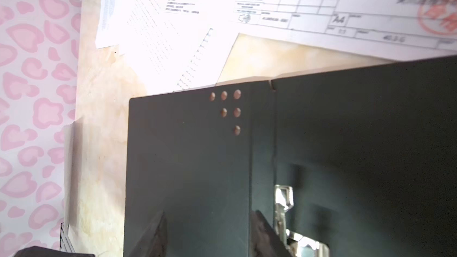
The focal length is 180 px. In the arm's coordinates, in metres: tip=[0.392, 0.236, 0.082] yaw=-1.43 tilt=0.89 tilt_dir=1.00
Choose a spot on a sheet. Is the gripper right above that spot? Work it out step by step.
Sheet: pixel (386, 6)
Going straight down, the gripper lands at: (264, 189)
Offset right in the picture ≈ 0.075 m
Offset up in the picture ≈ 0.109 m
Picture right, in the arm's axes = (cos(yaw), sin(yaw)) = (cos(-1.43), sin(-1.43)) = (0.140, -0.990)
Picture up, in the arm's axes = (-sin(yaw), cos(yaw)) = (0.990, 0.140)
Move = offset right · picture right + offset up · picture up = 0.075 · (0.140, -0.990) + 0.109 · (0.990, 0.140) = (0.118, -0.059) m
Target = tip + move = (0.392, 0.236) + (0.118, -0.059) = (0.510, 0.177) m
Distance to move = √(0.118² + (-0.059)²) = 0.132 m
Lined up (within 0.02 m)? 0.132 ≥ 0.02, so no
